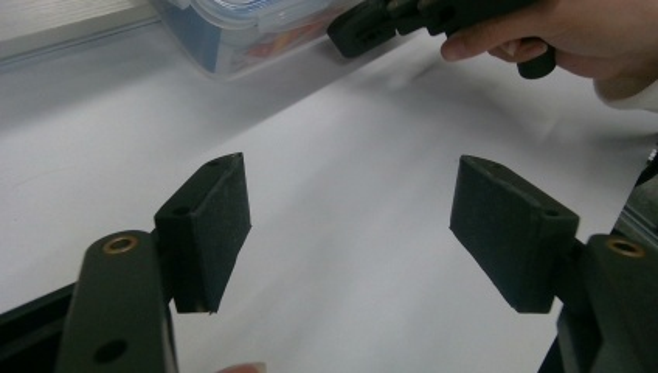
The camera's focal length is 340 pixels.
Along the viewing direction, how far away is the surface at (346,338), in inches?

6

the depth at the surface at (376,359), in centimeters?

15

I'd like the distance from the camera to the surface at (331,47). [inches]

10

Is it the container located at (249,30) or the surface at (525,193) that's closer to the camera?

surface at (525,193)

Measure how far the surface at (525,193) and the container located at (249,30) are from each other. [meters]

0.16

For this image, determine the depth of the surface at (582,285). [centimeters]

7

